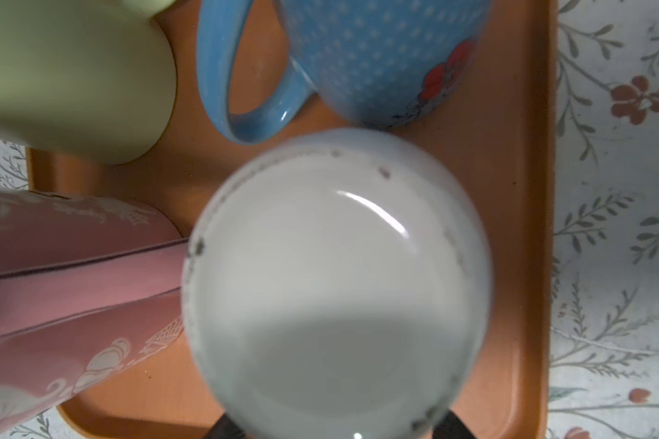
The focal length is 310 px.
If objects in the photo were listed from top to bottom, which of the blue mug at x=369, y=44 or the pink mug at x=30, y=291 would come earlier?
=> the blue mug
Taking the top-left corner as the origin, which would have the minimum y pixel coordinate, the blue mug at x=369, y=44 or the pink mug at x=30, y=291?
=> the blue mug
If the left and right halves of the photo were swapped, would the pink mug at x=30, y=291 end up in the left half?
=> no
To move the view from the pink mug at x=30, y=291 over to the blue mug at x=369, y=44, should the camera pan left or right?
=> right
